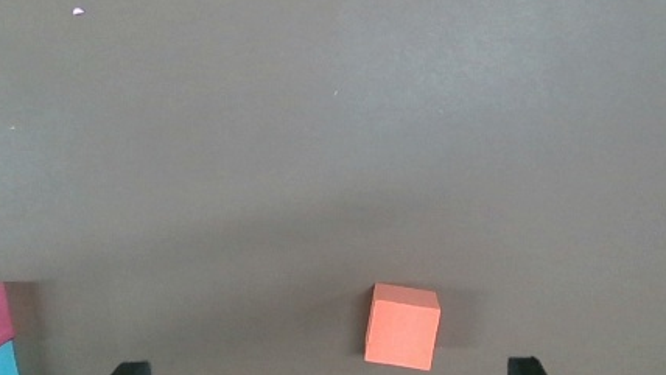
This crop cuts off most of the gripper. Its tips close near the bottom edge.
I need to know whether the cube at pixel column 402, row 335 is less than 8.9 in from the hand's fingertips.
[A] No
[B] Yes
A
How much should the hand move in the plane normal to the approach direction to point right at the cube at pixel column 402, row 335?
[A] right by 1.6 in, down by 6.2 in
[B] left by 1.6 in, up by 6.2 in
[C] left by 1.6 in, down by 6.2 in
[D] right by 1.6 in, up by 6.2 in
A
